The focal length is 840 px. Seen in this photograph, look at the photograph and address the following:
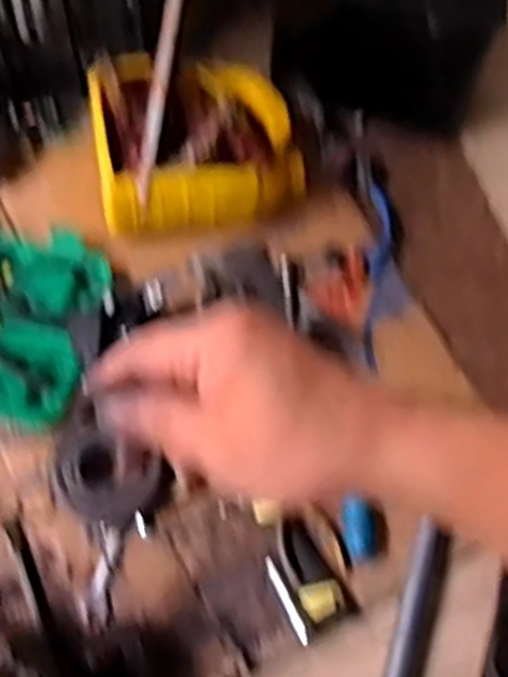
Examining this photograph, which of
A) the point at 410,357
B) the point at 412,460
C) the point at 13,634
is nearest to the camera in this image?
the point at 412,460

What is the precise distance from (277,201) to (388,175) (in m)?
0.169

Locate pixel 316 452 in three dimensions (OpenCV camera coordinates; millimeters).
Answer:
(23, 44, 320)

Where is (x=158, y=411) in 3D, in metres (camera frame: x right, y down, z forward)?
(-0.039, 0.030, 0.342)

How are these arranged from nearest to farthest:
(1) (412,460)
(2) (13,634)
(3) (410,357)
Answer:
(1) (412,460), (2) (13,634), (3) (410,357)

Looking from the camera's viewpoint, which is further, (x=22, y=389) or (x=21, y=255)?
(x=21, y=255)

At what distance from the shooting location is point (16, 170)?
101.1 centimetres

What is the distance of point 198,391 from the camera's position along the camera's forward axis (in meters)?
0.334

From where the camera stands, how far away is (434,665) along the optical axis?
0.803 meters

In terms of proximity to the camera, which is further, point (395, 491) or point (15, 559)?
point (15, 559)

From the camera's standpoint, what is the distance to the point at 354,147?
1.044 meters

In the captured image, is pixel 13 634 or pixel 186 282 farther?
pixel 186 282

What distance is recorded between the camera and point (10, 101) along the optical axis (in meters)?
1.026

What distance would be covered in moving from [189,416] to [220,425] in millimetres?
15

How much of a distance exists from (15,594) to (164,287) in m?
0.364

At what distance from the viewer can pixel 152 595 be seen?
0.814 m

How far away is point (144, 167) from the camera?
0.823 metres

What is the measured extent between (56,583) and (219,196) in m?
0.438

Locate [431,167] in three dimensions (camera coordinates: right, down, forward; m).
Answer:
(0.213, -0.204, 1.046)

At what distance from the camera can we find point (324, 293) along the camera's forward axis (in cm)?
95.5

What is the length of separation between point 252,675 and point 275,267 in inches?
17.39

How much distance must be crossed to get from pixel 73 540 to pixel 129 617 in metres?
0.098

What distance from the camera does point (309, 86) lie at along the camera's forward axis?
41.45 inches
